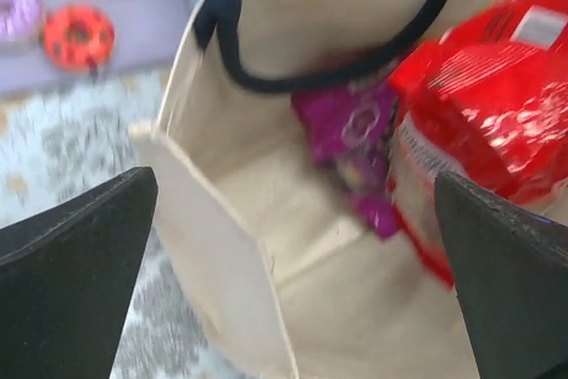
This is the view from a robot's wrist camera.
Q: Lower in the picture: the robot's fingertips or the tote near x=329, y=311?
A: the tote near x=329, y=311
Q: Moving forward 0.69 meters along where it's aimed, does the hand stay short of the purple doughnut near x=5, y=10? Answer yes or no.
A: no
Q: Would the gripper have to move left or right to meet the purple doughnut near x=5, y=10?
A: left
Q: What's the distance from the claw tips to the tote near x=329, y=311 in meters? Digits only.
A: 0.343
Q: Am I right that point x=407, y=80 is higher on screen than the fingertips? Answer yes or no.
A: yes
